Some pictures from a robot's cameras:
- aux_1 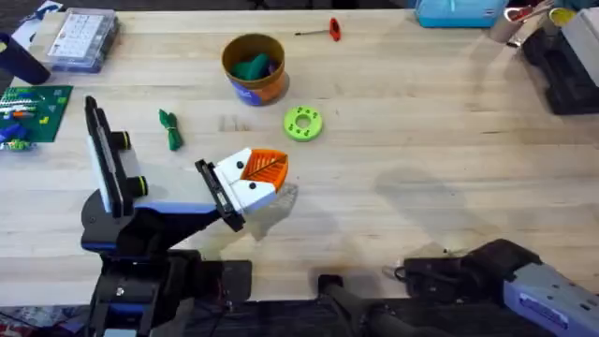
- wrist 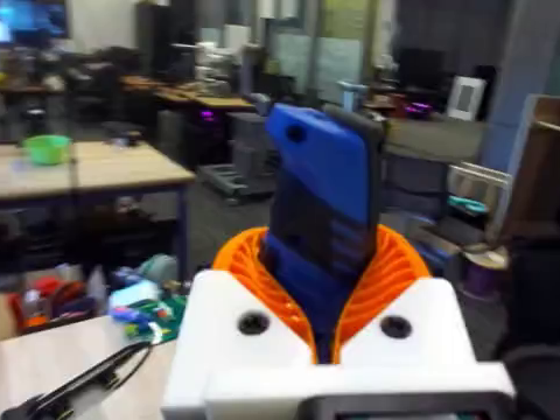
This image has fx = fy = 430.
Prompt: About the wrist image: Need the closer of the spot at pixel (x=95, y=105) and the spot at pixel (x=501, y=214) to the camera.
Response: the spot at pixel (x=501, y=214)

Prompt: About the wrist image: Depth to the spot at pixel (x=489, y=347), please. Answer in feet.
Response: 8.9 feet

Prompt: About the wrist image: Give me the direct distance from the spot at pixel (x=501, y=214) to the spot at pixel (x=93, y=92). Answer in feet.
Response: 19.6 feet

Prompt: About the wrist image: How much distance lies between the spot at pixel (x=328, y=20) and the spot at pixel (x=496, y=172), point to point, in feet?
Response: 11.2 feet

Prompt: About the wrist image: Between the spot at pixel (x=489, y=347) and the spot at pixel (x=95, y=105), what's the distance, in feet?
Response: 20.7 feet

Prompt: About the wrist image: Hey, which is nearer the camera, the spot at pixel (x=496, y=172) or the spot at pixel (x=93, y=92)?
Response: the spot at pixel (x=496, y=172)

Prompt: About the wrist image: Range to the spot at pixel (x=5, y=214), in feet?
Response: 10.3 feet

